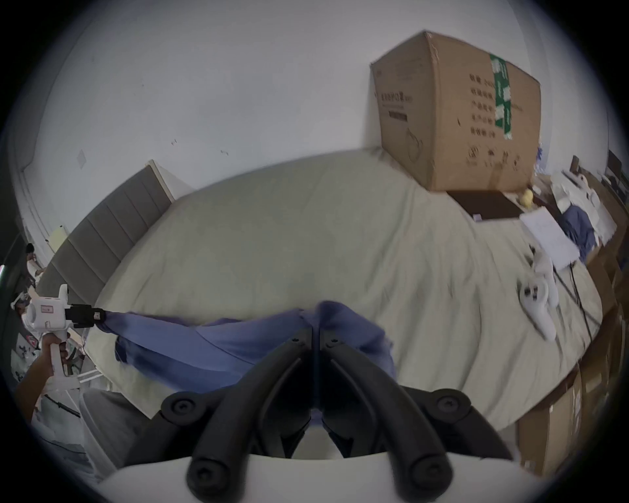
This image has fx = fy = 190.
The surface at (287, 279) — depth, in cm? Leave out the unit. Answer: 35.4
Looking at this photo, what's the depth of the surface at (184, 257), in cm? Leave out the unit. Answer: 49.8
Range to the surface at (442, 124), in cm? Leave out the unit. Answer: 34.0
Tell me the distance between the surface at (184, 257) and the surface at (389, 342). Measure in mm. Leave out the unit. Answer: 592
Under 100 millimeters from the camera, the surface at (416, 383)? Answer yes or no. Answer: no
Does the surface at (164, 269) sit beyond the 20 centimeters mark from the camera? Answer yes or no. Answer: yes
